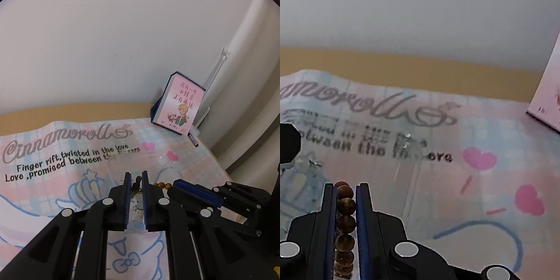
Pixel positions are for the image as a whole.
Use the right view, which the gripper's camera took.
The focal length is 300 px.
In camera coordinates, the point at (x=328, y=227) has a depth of 0.090 m.
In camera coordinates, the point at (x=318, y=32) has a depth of 0.374 m.
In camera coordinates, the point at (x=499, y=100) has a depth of 0.335 m.
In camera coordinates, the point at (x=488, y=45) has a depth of 0.388 m.
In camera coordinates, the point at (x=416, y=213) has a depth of 0.222 m.
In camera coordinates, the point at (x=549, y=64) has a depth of 0.273 m.
